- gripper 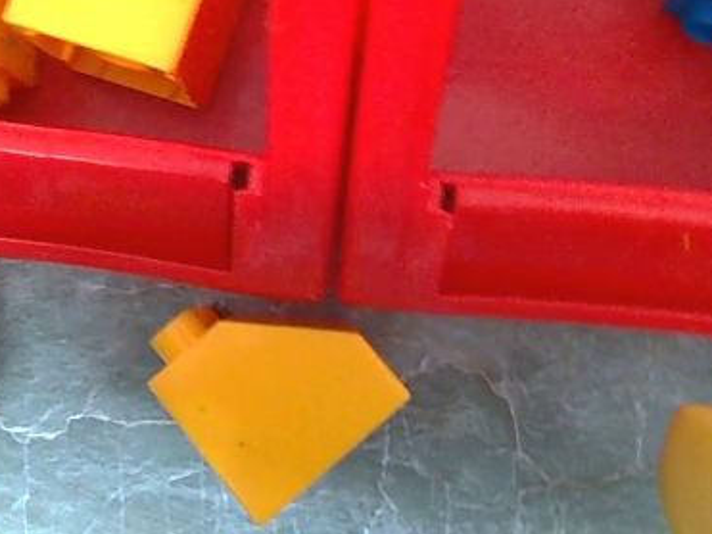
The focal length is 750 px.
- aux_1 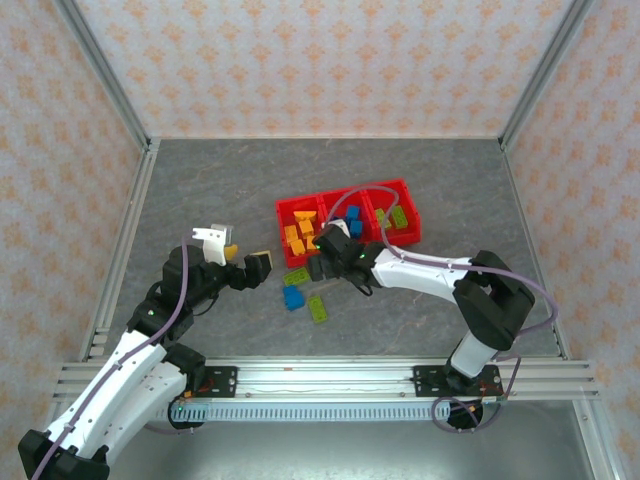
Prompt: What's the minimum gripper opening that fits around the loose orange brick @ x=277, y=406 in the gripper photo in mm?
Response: 28 mm

